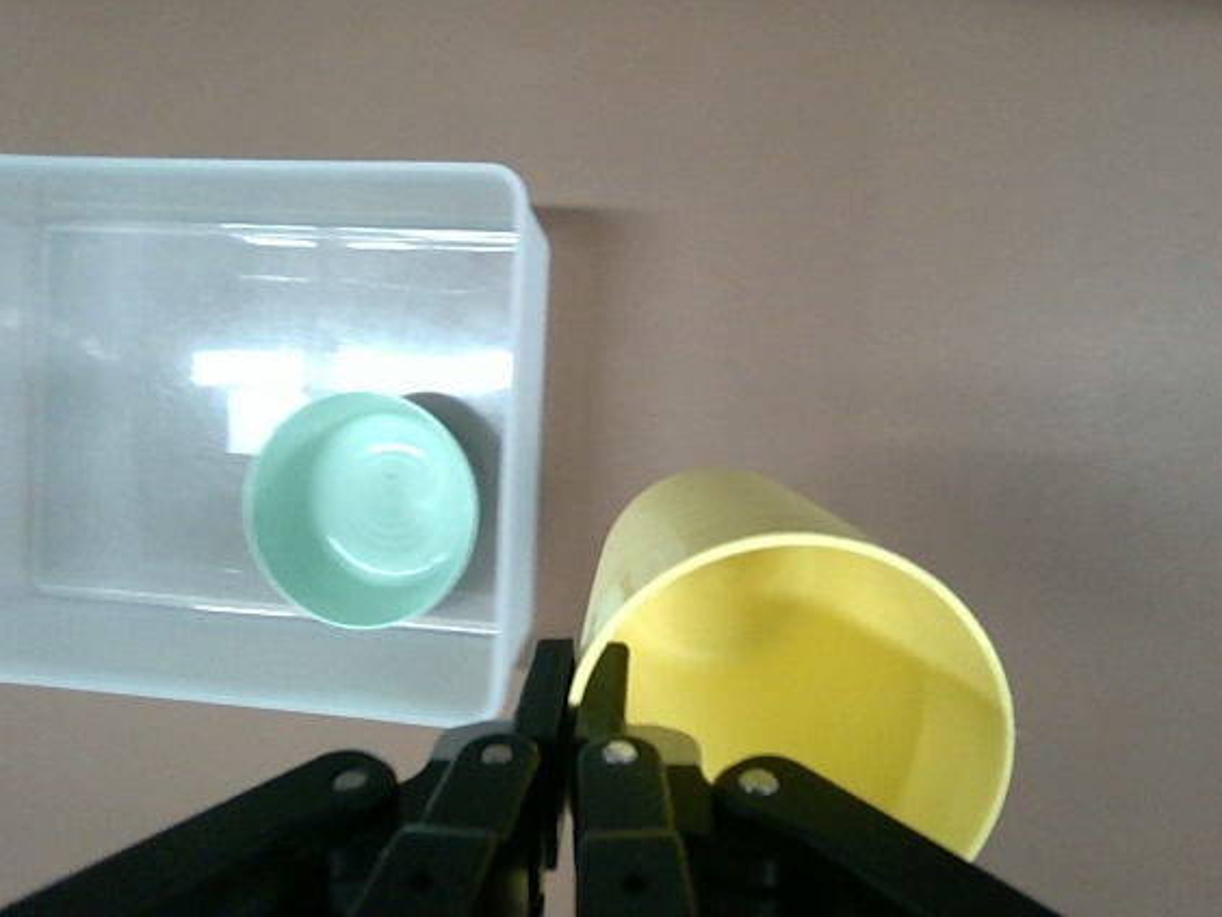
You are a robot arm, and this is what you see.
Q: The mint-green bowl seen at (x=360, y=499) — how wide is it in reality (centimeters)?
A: It's about 12.2 cm across.
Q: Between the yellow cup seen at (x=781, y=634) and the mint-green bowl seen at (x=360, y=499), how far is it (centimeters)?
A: It's about 31.2 cm.
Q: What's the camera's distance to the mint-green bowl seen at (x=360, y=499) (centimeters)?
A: 46.4 cm or so.
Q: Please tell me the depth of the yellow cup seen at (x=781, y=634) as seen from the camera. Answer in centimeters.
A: 21.5 cm or so.
